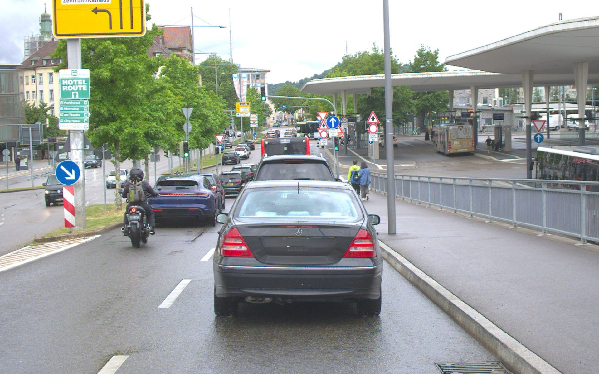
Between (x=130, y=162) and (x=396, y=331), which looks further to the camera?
(x=130, y=162)

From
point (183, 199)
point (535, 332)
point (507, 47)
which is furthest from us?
point (507, 47)

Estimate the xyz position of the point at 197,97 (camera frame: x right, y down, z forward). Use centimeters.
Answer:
(-621, -526, 6604)

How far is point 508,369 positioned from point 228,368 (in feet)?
6.95

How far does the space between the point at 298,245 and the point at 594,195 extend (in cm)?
828

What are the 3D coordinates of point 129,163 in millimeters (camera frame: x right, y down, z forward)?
(-6002, -713, 38114)

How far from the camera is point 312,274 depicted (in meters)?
9.80

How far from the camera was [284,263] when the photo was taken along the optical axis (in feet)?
32.5

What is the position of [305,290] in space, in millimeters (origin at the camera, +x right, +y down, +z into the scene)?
(74, 978, 9764)

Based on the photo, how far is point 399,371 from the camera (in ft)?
26.5

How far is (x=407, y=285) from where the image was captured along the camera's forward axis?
13993 mm

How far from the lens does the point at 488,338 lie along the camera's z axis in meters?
9.02

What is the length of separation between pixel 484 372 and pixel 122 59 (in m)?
30.2

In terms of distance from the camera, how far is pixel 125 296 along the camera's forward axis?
41.9 feet

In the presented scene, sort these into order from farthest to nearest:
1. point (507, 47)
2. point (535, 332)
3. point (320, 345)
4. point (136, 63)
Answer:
point (507, 47), point (136, 63), point (320, 345), point (535, 332)

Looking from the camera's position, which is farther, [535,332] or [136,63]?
[136,63]

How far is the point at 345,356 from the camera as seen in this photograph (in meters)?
8.65

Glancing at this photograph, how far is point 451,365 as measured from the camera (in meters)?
8.35

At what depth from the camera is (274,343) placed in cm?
938

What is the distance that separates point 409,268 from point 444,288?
3295 millimetres

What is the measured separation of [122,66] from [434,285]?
25.0m

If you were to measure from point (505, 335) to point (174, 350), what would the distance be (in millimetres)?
2769

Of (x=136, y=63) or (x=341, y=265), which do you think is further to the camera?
(x=136, y=63)
